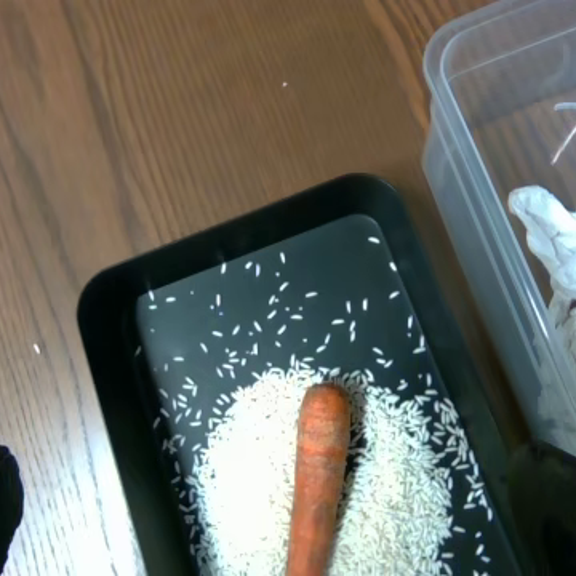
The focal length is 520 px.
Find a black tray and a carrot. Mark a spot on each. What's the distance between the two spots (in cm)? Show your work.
Black tray: pixel (144, 330), depth ≈ 31.9 cm
Carrot: pixel (325, 416), depth ≈ 26.7 cm
Gap across the image ≈ 11.2 cm
Depth gap = 31.9 − 26.7 = 5.2 cm
Straight-line distance = √(gap across the image² + depth gap²) = √(11.2² + 5.2²) = 12.3 cm
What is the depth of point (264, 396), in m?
0.30
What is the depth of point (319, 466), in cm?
26.7
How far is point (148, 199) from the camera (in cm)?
33.6
